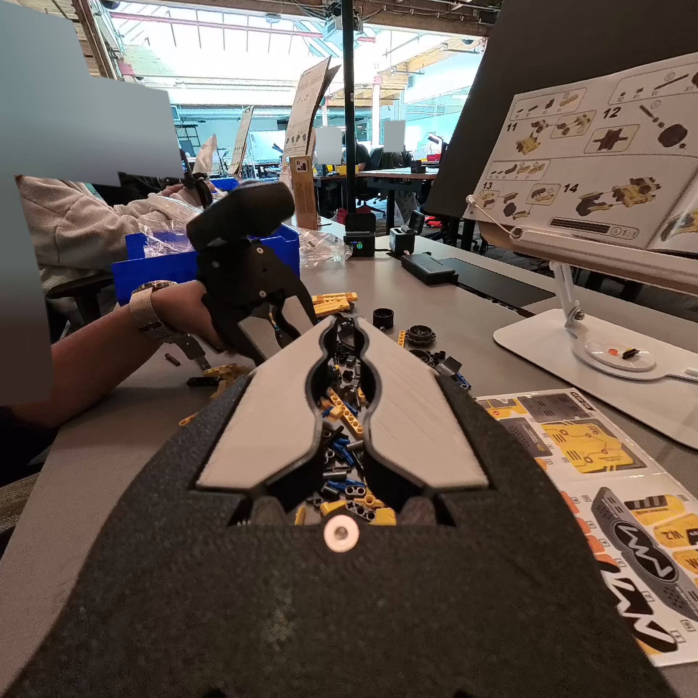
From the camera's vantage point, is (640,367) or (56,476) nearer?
(56,476)

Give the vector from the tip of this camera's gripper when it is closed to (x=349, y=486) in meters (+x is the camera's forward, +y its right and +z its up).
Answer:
(0.066, 0.000, -0.117)

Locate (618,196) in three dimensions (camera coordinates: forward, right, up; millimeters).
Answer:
(236, 217, 123)

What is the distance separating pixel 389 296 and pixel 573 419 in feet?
1.069

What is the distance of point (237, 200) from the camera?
180mm

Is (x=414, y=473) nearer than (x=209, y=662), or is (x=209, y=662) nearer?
(x=209, y=662)

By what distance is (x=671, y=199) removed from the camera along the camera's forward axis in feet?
0.702

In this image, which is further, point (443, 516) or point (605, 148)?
point (605, 148)

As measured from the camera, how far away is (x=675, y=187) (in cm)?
21.2

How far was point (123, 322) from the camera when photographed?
0.290 m

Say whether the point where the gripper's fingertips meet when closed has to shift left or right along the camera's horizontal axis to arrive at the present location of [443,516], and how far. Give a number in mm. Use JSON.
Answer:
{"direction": "right", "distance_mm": 20}

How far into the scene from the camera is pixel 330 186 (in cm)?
428.7

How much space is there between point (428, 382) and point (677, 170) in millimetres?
279

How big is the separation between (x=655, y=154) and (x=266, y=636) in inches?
13.91

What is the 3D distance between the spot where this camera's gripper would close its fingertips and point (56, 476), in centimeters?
28.8

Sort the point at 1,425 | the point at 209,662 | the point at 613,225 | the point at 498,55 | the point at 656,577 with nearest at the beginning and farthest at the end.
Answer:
1. the point at 209,662
2. the point at 656,577
3. the point at 613,225
4. the point at 1,425
5. the point at 498,55

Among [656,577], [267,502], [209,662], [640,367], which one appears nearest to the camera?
[209,662]

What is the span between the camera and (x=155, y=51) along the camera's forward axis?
475.3cm

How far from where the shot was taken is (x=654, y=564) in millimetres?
176

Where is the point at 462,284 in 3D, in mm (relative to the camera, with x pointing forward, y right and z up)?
(556, 216, 122)

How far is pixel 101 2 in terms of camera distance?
4.109 meters

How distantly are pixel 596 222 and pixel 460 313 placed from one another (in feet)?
0.713

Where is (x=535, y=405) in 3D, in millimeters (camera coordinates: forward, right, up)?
(288, 183, -56)

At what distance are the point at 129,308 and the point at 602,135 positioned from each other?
17.82 inches

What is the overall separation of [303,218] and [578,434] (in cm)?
82.9

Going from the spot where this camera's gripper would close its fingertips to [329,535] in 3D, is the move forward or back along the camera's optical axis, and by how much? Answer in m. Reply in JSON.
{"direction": "back", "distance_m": 0.100}

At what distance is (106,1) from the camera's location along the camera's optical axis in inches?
161.58
